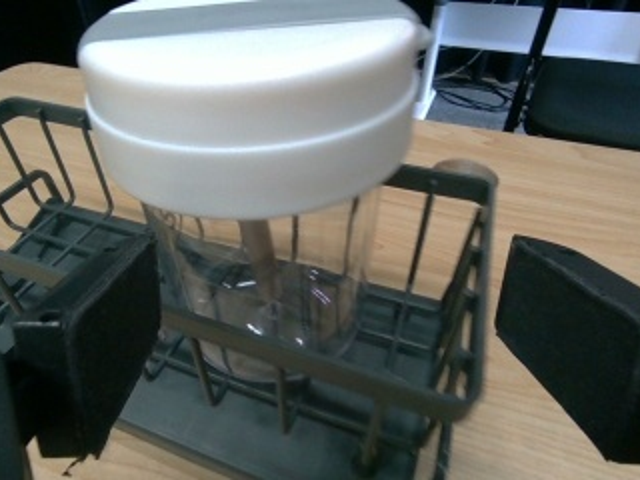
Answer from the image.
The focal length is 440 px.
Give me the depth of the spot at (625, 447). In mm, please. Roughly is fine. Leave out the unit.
70

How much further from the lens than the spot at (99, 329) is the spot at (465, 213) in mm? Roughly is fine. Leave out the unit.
244

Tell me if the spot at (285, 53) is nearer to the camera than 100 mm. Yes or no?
Yes.

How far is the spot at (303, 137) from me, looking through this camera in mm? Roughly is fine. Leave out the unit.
87

